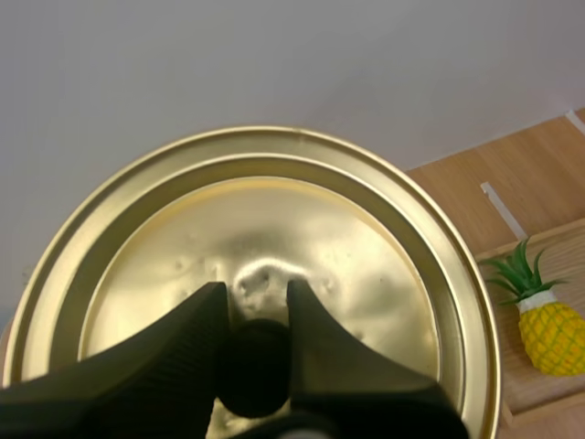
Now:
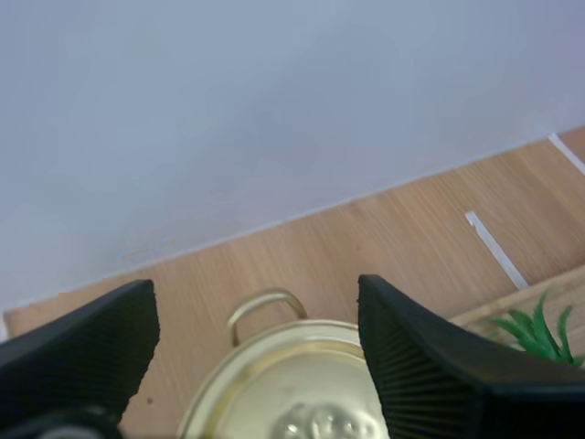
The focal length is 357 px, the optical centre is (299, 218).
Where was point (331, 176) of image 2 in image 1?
hidden
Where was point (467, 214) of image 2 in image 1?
[482, 184]
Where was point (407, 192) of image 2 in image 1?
[433, 169]
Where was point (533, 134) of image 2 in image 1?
[547, 113]
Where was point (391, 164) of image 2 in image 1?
[416, 148]
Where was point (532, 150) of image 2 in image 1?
[547, 126]
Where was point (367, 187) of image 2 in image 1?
[400, 166]
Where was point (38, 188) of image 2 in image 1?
hidden
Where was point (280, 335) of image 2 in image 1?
hidden
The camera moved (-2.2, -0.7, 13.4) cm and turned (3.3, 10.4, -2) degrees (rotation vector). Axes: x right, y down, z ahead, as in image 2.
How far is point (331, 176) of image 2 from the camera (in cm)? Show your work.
Match in image 1: hidden, so can't triangulate
Depth ≈ 33.3 cm
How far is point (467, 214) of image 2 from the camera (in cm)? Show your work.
Match in image 1: (482, 184)
Lens distortion: small
With the camera's turn undone = (482, 184) rotated by (-3.3, -10.4, 2) degrees = (407, 211)
Disparity in x = 407 − 467 = -60 px
Pixels from centre = 407 − 299 = 108 px
Depth = (focal length × move right − pixels from centre × move ahead) ÷ disparity = (357 × (-2.2) − 108 × 13.4) ÷ (-60) = (-785.4 − 1447.2) ÷ (-60) = -2232.6 ÷ (-60) = 37.2 cm
